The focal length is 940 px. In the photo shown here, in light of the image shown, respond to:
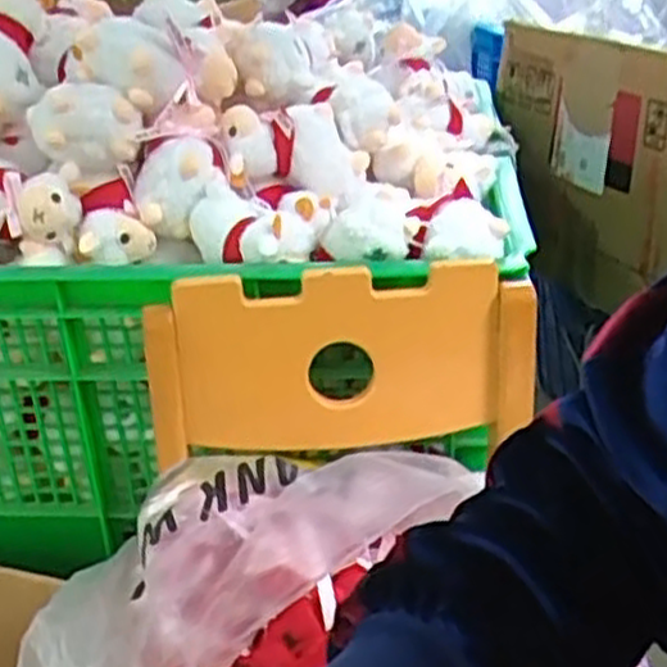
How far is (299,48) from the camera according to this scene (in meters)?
0.87

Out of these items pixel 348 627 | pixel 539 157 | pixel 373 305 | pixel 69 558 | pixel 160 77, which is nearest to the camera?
pixel 348 627

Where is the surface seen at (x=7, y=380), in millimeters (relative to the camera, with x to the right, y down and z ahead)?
(-271, 39, 781)

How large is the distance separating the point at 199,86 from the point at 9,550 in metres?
0.46

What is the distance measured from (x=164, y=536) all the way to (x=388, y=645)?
0.36 m

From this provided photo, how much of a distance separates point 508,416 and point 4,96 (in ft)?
1.62

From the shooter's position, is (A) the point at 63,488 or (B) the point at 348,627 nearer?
(B) the point at 348,627

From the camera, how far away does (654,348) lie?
39.5 cm

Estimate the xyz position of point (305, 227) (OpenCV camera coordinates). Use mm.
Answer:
(-21, -83, 734)

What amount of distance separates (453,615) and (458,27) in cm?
139.7

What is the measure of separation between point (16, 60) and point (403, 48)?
1.352 feet

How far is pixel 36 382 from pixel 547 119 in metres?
0.68

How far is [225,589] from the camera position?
625mm

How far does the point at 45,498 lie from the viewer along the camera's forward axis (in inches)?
33.07

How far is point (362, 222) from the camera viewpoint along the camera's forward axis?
717 mm

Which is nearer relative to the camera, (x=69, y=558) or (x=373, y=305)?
(x=373, y=305)

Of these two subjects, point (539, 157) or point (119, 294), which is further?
point (539, 157)

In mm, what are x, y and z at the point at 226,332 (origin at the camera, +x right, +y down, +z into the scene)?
(-77, 0, 676)

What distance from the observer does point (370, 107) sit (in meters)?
0.82

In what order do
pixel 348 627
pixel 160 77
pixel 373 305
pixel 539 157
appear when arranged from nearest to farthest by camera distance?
pixel 348 627
pixel 373 305
pixel 160 77
pixel 539 157

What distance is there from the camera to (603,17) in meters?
1.13

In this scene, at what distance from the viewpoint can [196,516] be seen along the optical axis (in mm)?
674

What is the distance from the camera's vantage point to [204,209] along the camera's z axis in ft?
2.49
